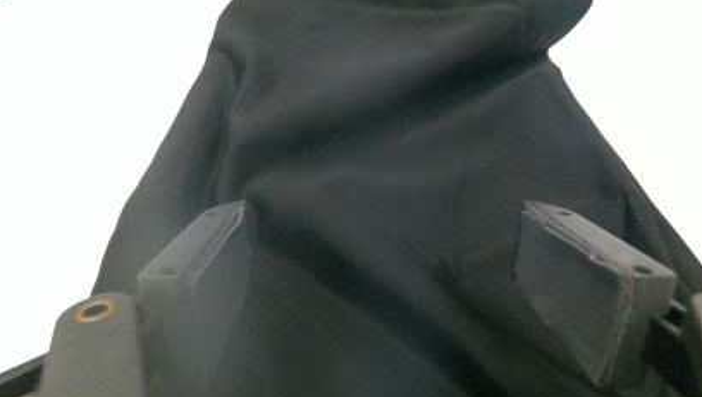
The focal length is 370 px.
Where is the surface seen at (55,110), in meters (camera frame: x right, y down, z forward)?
(-0.158, -0.047, 0.197)

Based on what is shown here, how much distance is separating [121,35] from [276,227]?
166 mm

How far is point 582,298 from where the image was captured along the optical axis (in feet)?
0.252

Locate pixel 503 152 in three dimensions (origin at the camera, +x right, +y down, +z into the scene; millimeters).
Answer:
(72, -22, 177)

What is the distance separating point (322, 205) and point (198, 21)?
148mm

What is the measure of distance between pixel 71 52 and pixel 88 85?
0.037m

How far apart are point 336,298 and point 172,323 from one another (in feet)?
0.318

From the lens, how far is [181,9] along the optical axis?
233mm

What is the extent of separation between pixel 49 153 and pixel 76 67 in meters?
0.064

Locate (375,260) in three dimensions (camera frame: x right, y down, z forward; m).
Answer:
(0.011, 0.026, 0.159)

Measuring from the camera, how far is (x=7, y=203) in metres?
0.168

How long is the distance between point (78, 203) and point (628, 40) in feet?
0.880

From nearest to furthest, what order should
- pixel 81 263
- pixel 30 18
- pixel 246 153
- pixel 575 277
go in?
pixel 575 277, pixel 81 263, pixel 246 153, pixel 30 18

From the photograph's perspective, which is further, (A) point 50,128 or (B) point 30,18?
(B) point 30,18

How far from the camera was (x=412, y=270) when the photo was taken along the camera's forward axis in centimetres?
16.0

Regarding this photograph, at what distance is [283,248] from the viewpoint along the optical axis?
0.167 meters

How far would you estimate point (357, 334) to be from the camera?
0.146 meters

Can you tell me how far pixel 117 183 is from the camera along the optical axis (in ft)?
0.555

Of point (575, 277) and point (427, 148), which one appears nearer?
point (575, 277)

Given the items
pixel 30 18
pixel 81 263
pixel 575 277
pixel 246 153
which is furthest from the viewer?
pixel 30 18

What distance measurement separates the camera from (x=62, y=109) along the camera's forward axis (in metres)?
0.198

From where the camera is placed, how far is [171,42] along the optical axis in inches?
8.56
